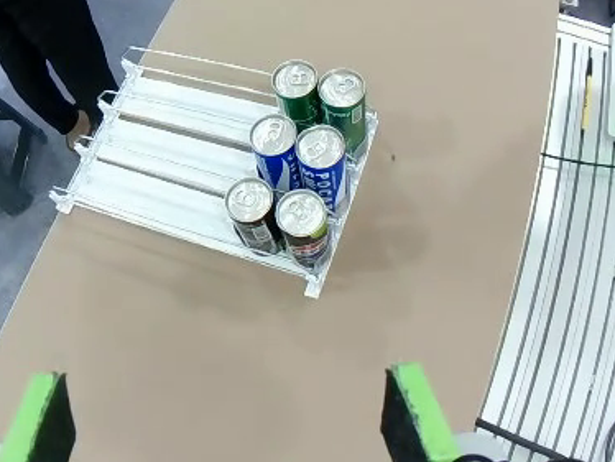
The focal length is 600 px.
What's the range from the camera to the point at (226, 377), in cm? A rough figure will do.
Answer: 67
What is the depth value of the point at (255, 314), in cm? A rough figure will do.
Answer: 70
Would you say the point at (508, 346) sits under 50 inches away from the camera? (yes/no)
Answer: Yes.
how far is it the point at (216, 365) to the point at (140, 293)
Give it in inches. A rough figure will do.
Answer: 5
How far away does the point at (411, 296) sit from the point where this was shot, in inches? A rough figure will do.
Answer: 27
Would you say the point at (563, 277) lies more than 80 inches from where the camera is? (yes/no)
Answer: No.
